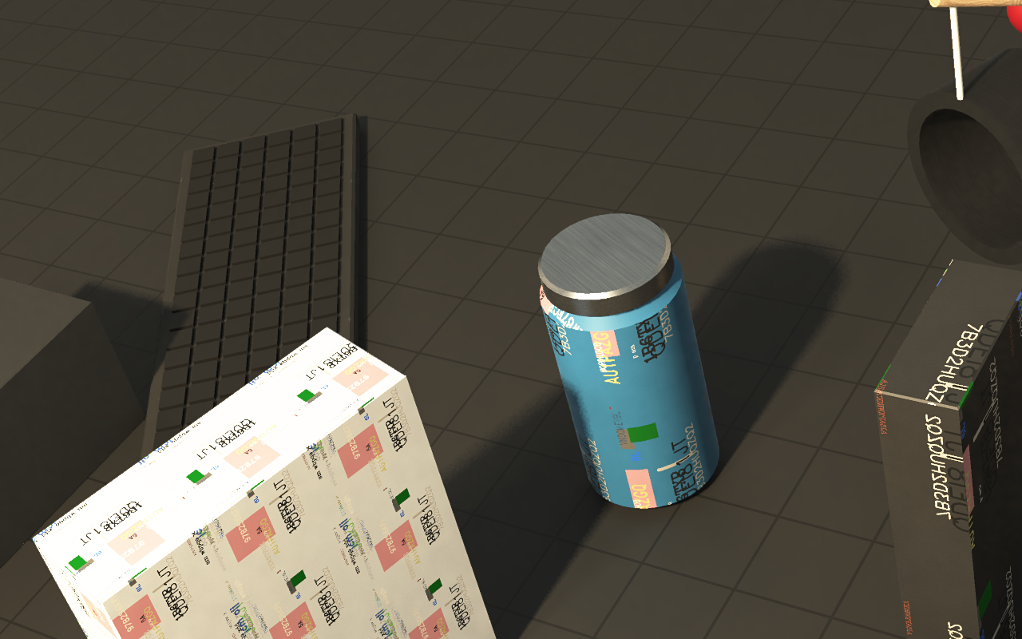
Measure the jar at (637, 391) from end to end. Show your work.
True size ≈ 15.9 cm
Edges: (594, 216), (665, 504)
Size in the image = √((665 − 594)² + (504 − 216)²) = 297 px
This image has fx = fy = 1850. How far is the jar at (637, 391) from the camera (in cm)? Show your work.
Depth = focal length × true size ÷ size in the image = 1850 × 15.9 ÷ 297 = 99.0 cm
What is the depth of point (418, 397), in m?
1.10
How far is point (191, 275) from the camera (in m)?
1.22
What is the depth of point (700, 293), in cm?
111.8
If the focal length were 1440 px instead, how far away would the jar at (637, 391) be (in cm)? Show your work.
Depth = focal length × true size ÷ size in the image = 1440 × 15.9 ÷ 297 = 77.1 cm
